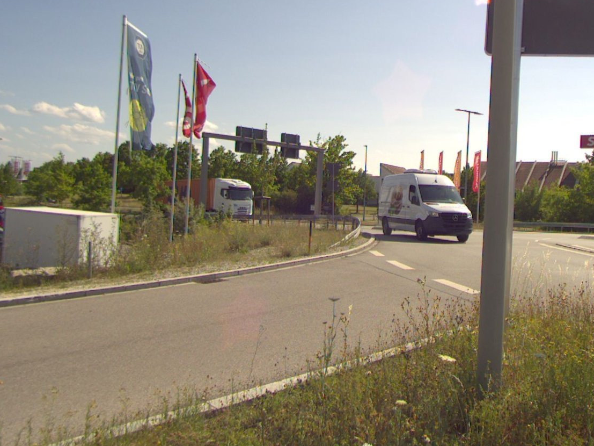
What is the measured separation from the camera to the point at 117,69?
17293 mm

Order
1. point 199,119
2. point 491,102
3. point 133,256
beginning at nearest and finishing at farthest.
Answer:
point 491,102 → point 133,256 → point 199,119

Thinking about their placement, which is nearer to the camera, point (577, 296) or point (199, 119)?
point (577, 296)

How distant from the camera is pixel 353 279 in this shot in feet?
29.8

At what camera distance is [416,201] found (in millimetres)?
20066

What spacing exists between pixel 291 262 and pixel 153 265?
284 cm

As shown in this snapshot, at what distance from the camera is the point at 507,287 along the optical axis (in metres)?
8.19

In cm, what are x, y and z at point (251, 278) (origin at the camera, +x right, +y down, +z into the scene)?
(-77, 91, 929)

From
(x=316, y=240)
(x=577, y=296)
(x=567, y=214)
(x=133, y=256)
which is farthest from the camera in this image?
(x=567, y=214)

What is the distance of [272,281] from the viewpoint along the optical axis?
891cm

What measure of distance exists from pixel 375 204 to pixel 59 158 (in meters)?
33.6

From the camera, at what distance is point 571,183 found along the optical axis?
1933 inches

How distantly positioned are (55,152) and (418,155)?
35.1 metres

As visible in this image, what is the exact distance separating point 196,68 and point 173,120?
163 inches

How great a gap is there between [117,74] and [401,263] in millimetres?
11351

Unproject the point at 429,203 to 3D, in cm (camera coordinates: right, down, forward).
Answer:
(502, -70, 1964)

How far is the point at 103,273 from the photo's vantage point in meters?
10.8

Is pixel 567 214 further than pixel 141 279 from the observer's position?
Yes

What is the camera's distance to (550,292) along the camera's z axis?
309 inches

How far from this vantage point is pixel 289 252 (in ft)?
43.5

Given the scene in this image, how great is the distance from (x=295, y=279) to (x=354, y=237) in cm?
895

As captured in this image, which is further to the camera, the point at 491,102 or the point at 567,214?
the point at 567,214

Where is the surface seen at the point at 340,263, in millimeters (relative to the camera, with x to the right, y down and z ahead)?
(929, 820, 11154)
